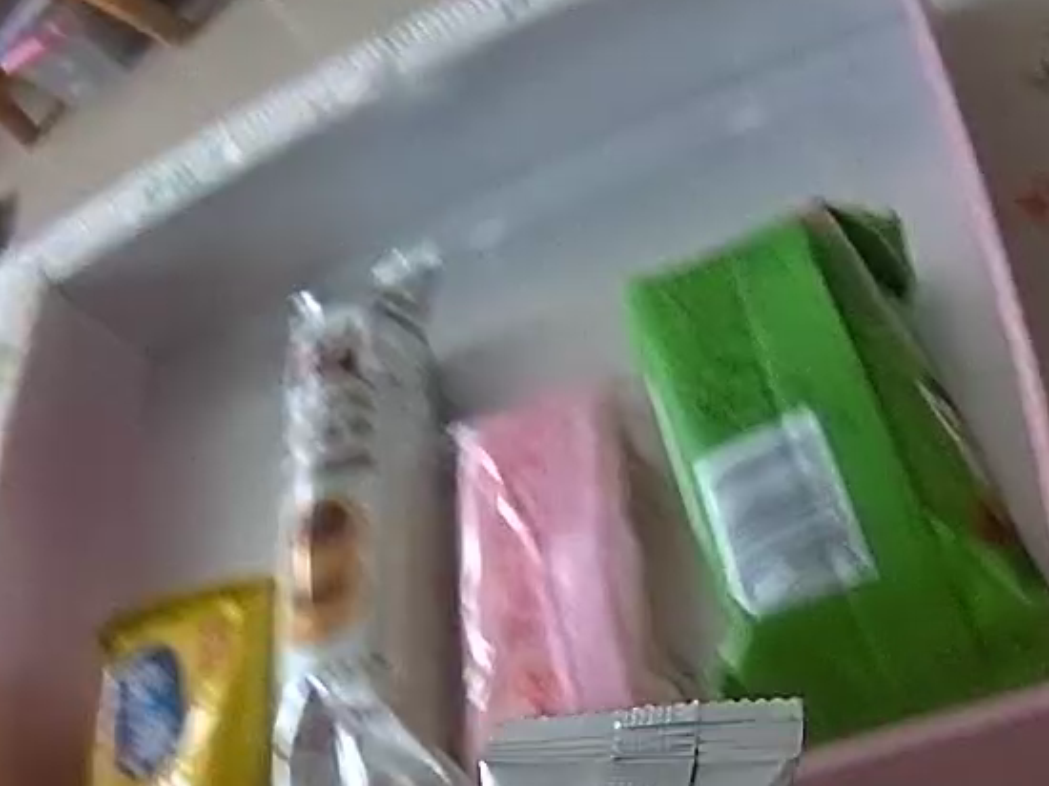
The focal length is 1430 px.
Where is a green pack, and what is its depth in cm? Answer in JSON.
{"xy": [819, 456], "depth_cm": 21.3}
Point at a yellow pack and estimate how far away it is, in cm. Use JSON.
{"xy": [184, 743], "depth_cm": 28.4}
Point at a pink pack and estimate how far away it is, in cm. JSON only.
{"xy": [542, 552], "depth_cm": 25.2}
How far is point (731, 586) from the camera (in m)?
0.212
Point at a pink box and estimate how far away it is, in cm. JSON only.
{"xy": [981, 762], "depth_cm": 19.5}
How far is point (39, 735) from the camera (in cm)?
31.2
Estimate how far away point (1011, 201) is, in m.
0.269
